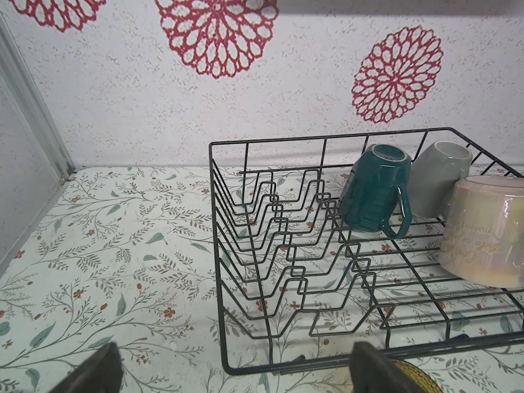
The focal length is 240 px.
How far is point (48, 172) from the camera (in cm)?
52.8
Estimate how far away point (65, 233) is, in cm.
41.3
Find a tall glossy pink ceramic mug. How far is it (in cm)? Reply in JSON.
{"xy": [493, 230], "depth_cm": 29.7}
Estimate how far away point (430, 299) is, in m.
0.338
